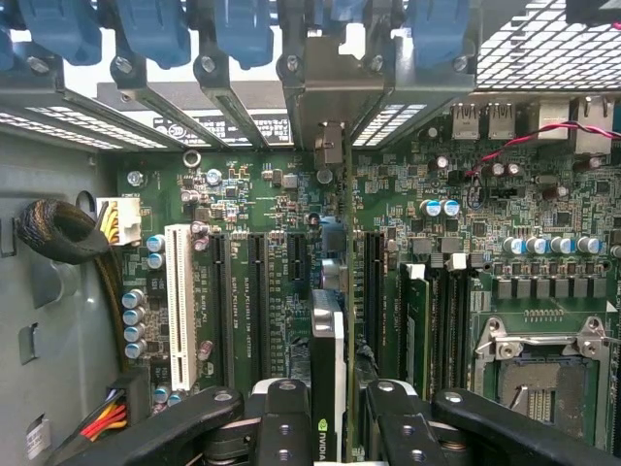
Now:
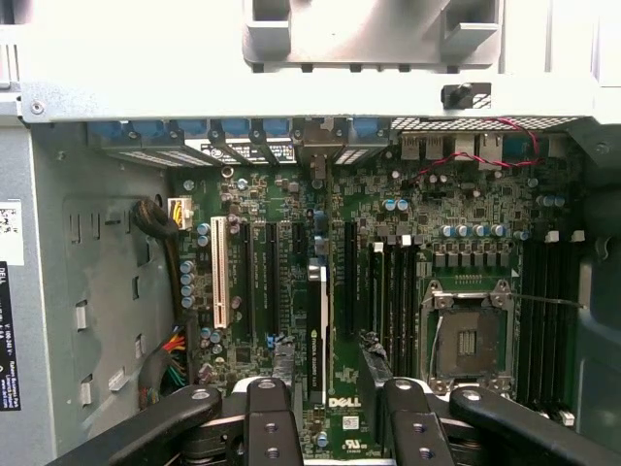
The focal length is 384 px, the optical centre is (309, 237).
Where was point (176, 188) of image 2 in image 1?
[118, 183]
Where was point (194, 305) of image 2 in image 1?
[145, 353]
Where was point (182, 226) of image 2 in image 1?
[120, 240]
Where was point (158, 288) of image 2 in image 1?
[85, 334]
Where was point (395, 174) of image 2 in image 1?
[442, 161]
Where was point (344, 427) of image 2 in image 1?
out of view
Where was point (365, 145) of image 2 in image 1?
[426, 89]
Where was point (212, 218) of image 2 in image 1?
[168, 228]
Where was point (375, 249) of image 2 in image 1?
[413, 275]
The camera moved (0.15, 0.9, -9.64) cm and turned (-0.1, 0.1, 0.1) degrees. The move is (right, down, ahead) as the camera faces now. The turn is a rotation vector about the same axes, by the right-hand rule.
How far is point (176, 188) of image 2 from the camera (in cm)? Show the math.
In image 1: (118, 183)
Lens distortion: small
With the camera's turn undone = (118, 183) rotated by (0.1, -0.1, -0.1) degrees = (117, 183)
Parallax in x = 117 − 176 = -59 px
Pixels from centre = 117 − 309 = -192 px
Depth = (focal length × move right − pixels from centre × move ahead) ÷ parallax = (384 × 0.15 − (-192) × (-9.64)) ÷ (-59) = (57.6 − 1850.88) ÷ (-59) = -1793.28 ÷ (-59) = 30.4 cm
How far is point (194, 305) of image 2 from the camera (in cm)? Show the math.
In image 1: (145, 353)
Lens distortion: small
With the camera's turn undone = (145, 353) rotated by (0.1, -0.1, -0.1) degrees = (144, 353)
Parallax in x = 144 − 194 = -50 px
Pixels from centre = 144 − 309 = -165 px
Depth = (focal length × move right − pixels from centre × move ahead) ÷ parallax = (384 × 0.15 − (-165) × (-9.64)) ÷ (-50) = (57.6 − 1590.6) ÷ (-50) = -1533 ÷ (-50) = 30.7 cm
